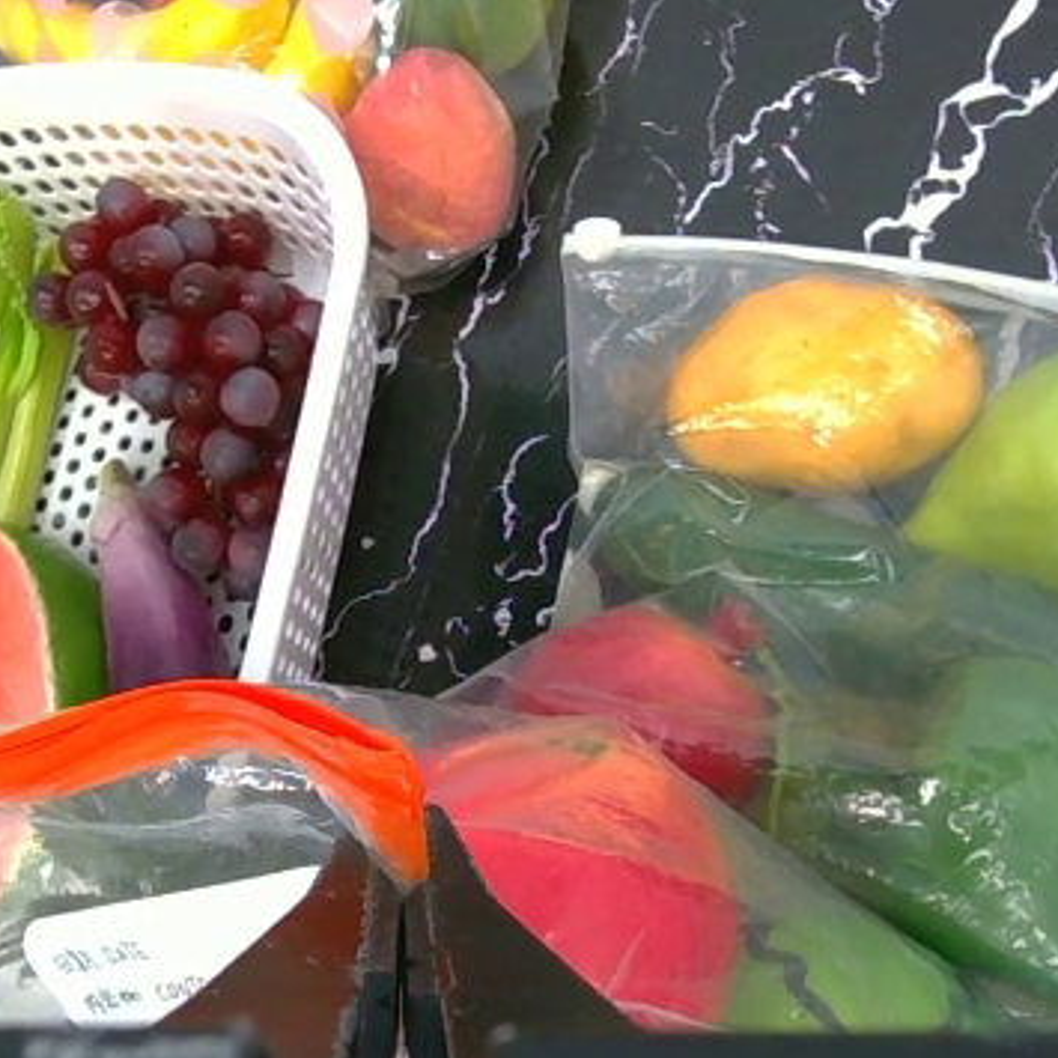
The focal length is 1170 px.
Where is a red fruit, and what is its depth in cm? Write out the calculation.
Pixel: (636, 666)
Edge pixels: (540, 639), (770, 738)
Span in the image = √((770 - 540)² + (738 - 639)²) = 250 px
Actual span ≈ 7.3 cm
Depth = focal length × actual span / span in the image = 1170 × 7.3 / 250 = 34.2 cm
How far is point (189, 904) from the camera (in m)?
0.189
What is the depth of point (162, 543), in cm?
42.1
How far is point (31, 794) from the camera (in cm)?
17.8
